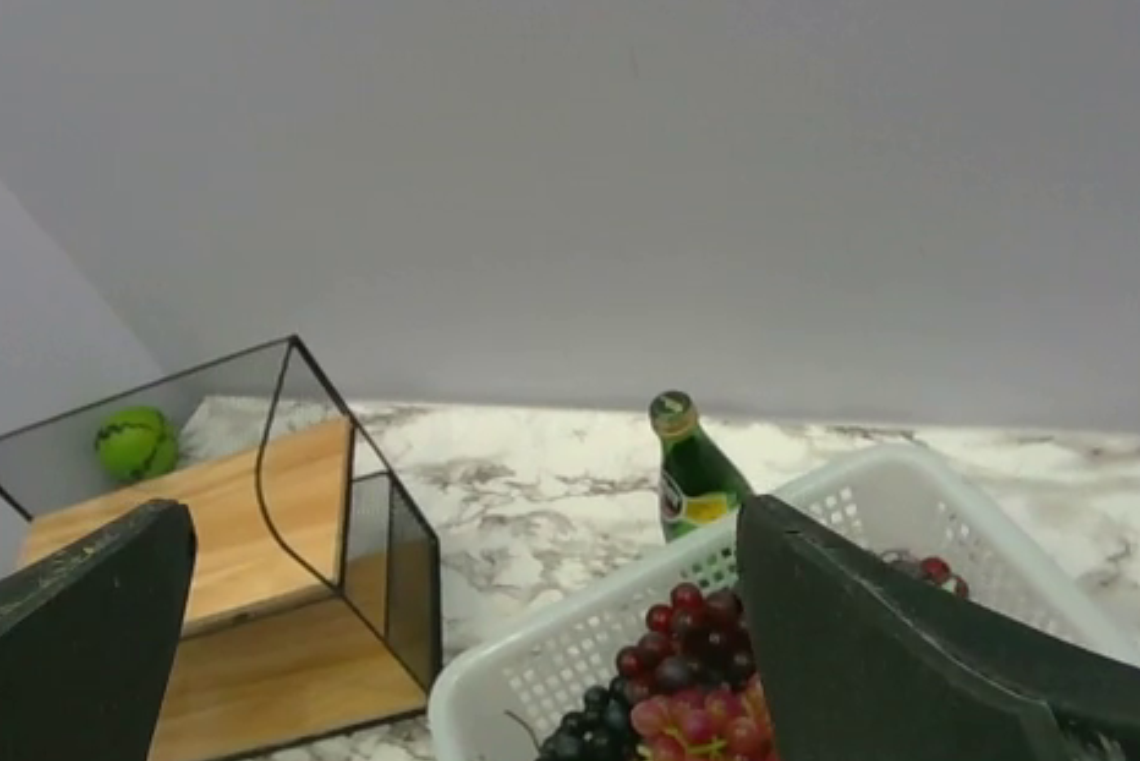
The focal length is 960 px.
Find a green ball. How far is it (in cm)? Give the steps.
Location: (135, 441)
Edges: (100, 456), (171, 432)
Size in the image = √((171 - 100)² + (456 - 432)²) = 75 px
True size ≈ 6.7 cm
Depth = focal length · true size / size in the image = 960 · 6.7 / 75 = 85.8 cm
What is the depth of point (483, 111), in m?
0.659
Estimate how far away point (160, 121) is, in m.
0.788
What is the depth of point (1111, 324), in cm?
60.4
